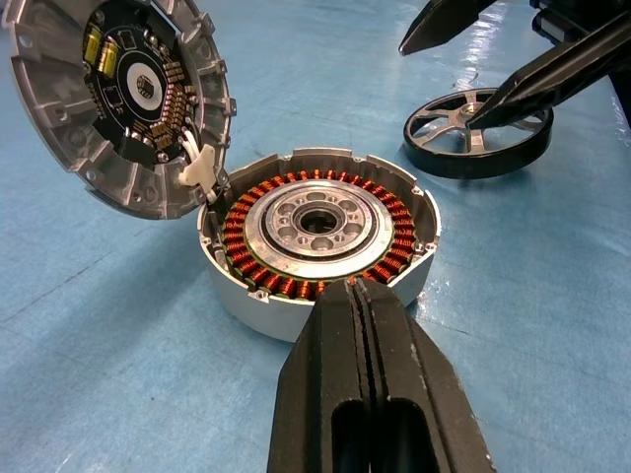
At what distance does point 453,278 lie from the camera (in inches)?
6.89

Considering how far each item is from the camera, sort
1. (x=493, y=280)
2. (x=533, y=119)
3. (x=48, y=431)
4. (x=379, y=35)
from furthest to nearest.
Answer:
(x=379, y=35) → (x=533, y=119) → (x=493, y=280) → (x=48, y=431)

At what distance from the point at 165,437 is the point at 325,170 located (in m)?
0.13

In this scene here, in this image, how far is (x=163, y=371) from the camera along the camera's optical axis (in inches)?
5.51

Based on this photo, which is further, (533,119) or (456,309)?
(533,119)

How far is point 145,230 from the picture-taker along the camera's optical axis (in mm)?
191

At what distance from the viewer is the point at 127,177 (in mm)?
122

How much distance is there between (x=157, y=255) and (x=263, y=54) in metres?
0.25

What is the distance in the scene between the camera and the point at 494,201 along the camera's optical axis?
0.21 m

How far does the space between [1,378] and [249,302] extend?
0.09 m

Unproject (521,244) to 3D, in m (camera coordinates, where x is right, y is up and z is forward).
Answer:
(0.101, -0.002, 0.192)

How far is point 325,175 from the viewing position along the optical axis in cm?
18.2

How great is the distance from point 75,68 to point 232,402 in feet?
0.37

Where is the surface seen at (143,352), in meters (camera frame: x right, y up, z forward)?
(-0.065, -0.042, 0.145)

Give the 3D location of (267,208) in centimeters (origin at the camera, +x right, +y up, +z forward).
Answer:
(-2.1, 1.3, 16.3)

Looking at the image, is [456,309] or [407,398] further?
[456,309]

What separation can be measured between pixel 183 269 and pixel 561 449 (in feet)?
0.51

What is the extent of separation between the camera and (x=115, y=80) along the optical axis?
12.3 centimetres

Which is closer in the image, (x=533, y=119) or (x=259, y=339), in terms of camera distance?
(x=259, y=339)

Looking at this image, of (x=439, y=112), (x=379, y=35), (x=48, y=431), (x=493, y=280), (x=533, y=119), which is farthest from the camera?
(x=379, y=35)

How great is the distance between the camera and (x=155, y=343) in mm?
148

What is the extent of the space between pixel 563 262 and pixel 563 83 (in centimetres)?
8.2

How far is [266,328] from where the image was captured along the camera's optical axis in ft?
0.45
